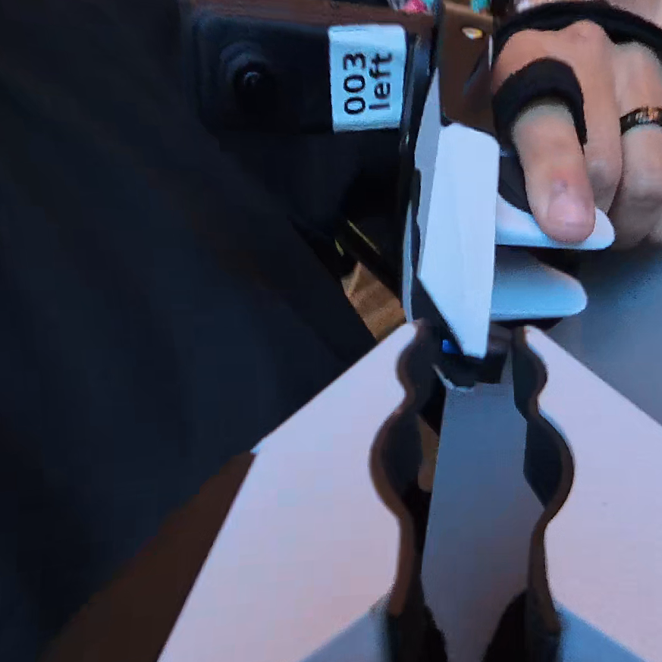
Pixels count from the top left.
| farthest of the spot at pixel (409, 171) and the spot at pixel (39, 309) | The spot at pixel (39, 309) |
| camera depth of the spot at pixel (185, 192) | 13.9 in |
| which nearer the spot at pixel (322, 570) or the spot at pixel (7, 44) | The spot at pixel (322, 570) |
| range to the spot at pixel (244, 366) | 13.0 in |
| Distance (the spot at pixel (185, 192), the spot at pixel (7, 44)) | 3.7 in |
